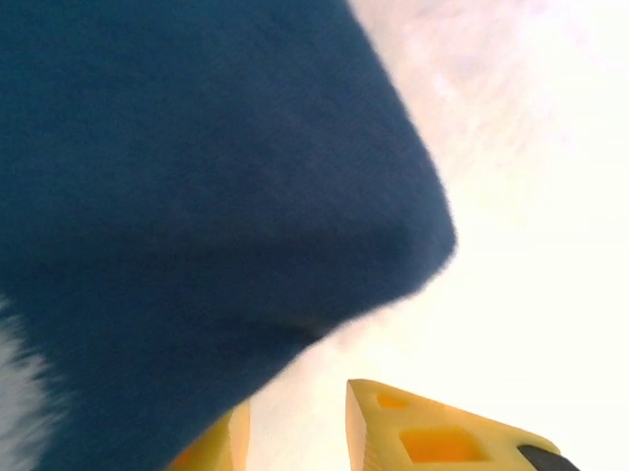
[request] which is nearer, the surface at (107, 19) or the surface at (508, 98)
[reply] surface at (107, 19)
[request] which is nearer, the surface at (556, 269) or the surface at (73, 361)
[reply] surface at (73, 361)
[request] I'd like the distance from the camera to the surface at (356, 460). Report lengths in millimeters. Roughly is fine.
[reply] 83
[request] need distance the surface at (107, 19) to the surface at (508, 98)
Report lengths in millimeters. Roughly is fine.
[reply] 94
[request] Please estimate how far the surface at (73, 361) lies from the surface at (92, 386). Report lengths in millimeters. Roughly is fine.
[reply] 5
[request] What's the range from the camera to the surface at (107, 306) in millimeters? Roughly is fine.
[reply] 77
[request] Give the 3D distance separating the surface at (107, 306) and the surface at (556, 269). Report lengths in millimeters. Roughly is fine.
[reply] 126
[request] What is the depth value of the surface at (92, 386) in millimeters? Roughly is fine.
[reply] 75
